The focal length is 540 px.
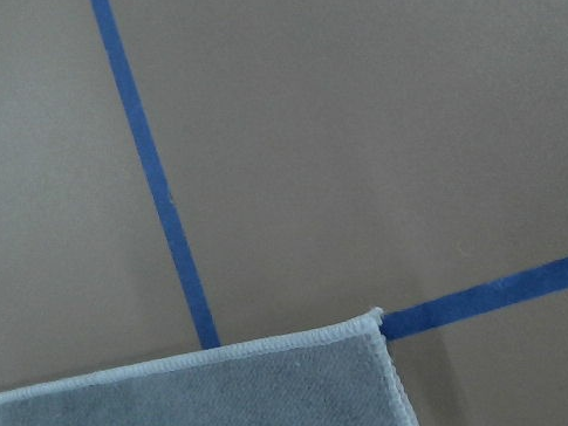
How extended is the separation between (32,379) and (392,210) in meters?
0.209

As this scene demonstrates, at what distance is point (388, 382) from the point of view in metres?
0.202

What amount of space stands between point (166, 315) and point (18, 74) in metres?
0.156

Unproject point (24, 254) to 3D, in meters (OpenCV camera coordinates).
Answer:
(-0.136, 0.022, 0.291)

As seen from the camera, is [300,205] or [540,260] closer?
[540,260]

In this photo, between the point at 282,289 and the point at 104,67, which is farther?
the point at 104,67

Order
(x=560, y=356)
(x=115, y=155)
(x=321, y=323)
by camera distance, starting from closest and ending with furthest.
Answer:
(x=560, y=356)
(x=321, y=323)
(x=115, y=155)

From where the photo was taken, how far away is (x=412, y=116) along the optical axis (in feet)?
0.676

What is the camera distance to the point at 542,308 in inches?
7.26

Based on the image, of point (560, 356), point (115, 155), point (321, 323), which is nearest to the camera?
point (560, 356)

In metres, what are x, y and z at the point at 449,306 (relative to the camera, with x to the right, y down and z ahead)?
(0.061, 0.034, 0.198)

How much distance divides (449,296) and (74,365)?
0.187m

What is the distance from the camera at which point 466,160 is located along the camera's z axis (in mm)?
197

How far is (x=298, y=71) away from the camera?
0.227 m

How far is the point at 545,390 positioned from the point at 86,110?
238 mm

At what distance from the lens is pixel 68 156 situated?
10.98 inches

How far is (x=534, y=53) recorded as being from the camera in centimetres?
18.9

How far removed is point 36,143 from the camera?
28.8 centimetres

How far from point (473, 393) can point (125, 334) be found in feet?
0.521

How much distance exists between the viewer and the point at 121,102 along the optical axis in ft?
0.871

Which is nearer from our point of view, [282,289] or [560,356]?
[560,356]

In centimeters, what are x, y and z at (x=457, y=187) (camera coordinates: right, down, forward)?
(6.4, -0.9, 19.8)

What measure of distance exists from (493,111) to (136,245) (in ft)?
0.549
